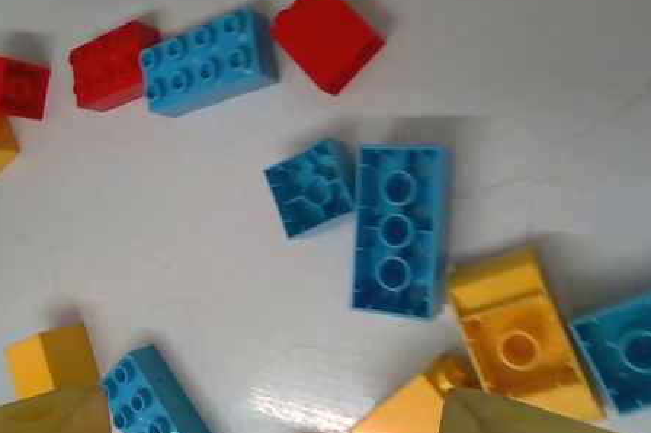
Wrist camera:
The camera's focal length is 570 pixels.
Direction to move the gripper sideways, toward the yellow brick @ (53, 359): left.
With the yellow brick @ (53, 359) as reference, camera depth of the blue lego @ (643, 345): closer.
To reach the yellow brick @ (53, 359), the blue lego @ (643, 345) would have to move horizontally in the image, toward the left.
